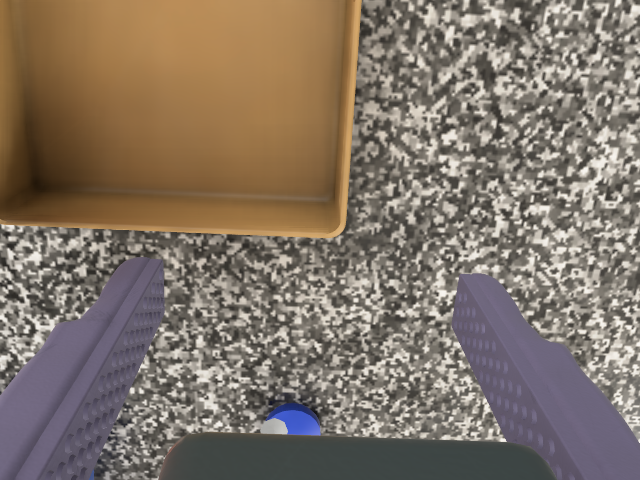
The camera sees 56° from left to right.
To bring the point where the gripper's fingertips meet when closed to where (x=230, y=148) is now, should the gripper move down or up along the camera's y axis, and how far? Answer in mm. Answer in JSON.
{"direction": "up", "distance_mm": 61}

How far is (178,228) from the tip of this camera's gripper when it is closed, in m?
0.120

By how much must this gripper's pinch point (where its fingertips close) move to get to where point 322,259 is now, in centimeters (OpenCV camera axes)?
(0.4, -0.4, 16.2)

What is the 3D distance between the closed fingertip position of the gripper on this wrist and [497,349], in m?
0.055

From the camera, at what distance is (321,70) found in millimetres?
291

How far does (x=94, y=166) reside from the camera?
0.305 meters

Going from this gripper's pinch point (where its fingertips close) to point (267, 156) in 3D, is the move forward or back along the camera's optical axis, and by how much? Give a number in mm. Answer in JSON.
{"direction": "forward", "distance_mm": 137}

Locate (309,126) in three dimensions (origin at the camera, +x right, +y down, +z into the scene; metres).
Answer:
(-0.005, -0.057, 0.300)

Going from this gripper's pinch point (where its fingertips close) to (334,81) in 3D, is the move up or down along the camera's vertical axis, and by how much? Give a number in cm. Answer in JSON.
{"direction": "up", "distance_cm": 9.2}

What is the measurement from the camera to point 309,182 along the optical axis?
1.018 feet

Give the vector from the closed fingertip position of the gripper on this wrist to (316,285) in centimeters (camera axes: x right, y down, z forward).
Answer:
(0.0, 1.1, 16.8)

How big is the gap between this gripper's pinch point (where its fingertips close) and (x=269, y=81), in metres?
0.156

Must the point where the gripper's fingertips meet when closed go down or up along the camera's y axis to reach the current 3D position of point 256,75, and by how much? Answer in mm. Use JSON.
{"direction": "up", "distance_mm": 95}

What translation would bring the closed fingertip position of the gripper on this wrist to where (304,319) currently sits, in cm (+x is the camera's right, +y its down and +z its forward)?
(-0.6, 3.1, 17.5)

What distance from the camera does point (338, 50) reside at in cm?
28.7

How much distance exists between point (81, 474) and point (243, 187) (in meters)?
0.218

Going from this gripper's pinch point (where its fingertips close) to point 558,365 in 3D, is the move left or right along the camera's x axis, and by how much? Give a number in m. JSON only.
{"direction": "right", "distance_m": 0.051}

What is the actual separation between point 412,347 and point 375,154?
117 mm

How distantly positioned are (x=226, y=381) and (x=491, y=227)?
17.7 cm

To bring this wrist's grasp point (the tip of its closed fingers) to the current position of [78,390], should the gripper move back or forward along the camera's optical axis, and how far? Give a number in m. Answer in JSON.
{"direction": "back", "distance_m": 0.063}
